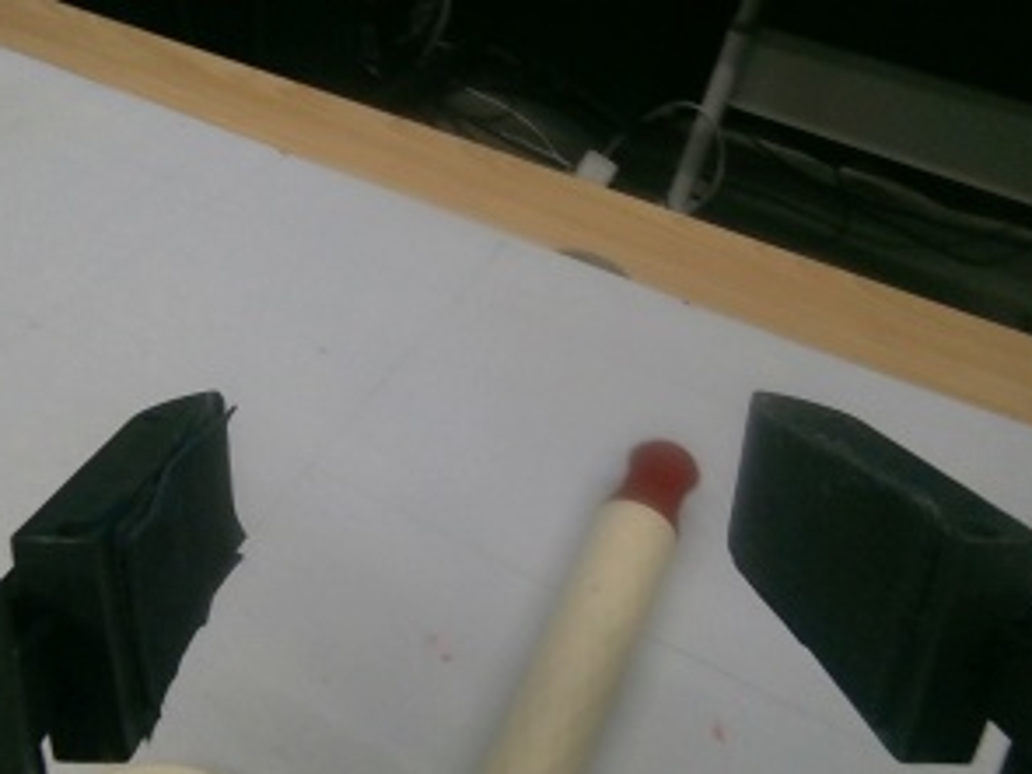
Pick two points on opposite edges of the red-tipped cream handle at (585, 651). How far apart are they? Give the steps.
Real span ~ 2.0 cm
Edges: (546, 633), (622, 669)
Apparent span = sqrt((622 - 546)**2 + (669 - 633)**2) = 84 px
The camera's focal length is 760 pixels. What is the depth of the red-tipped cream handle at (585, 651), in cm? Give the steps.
Distance = focal length * real span / apparent span = 760 * 2.0 / 84 = 18.1 cm
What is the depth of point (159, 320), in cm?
28.0
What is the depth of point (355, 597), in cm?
21.0
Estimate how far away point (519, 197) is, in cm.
38.9
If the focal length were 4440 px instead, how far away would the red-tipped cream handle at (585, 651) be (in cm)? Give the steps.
Distance = focal length * real span / apparent span = 4440 * 2.0 / 84 = 105.7 cm
